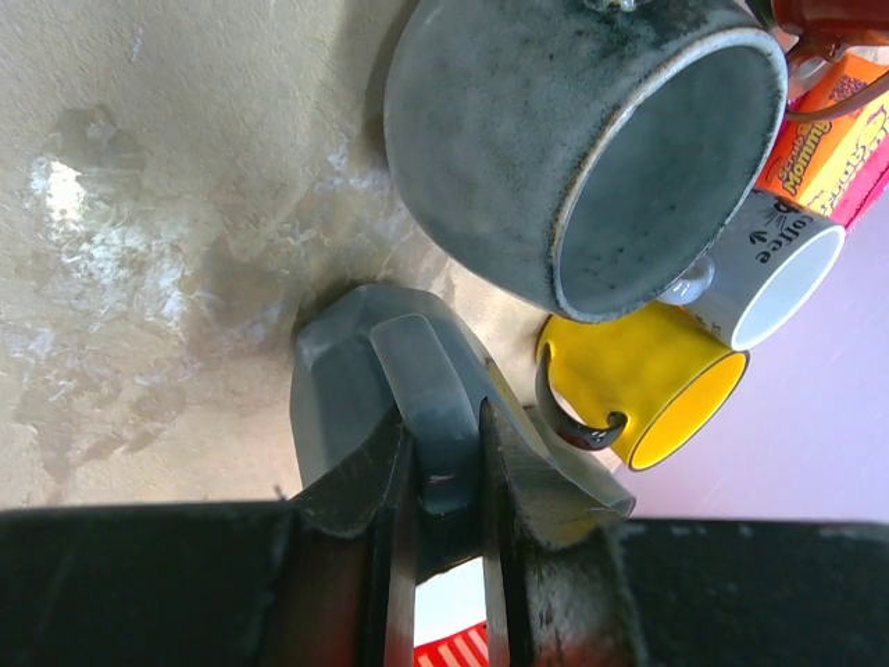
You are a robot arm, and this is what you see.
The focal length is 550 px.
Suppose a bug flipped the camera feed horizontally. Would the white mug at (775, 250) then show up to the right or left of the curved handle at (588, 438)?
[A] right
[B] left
B
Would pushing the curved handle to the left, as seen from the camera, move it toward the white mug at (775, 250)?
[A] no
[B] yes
A
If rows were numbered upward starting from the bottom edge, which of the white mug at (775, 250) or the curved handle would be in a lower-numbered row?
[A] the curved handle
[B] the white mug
A
